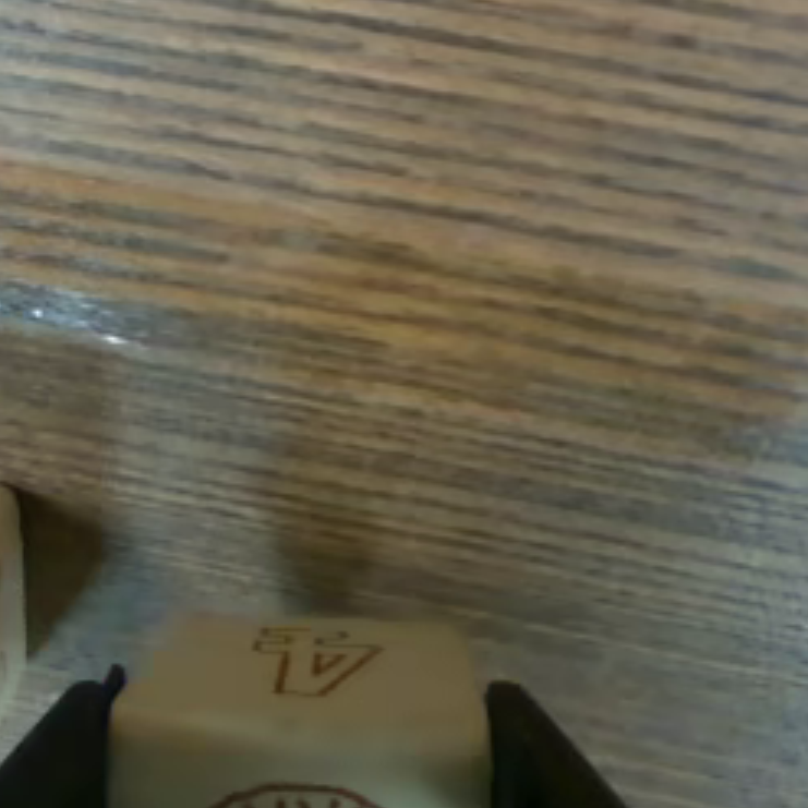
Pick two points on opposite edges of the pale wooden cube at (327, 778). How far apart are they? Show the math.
Actual span ≈ 2.9 cm
Endpoints: (109, 778), (489, 778)
Span in pixels = 489 − 109 = 380 px
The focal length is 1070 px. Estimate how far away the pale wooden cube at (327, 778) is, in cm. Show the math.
Distance = focal length × actual span / span in pixels = 1070 × 2.9 / 380 = 8.2 cm
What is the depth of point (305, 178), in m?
0.099
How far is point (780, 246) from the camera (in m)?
0.095
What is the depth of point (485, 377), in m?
0.106
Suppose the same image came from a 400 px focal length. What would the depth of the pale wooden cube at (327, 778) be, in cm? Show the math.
Distance = focal length × actual span / span in pixels = 400 × 2.9 / 380 = 3.1 cm
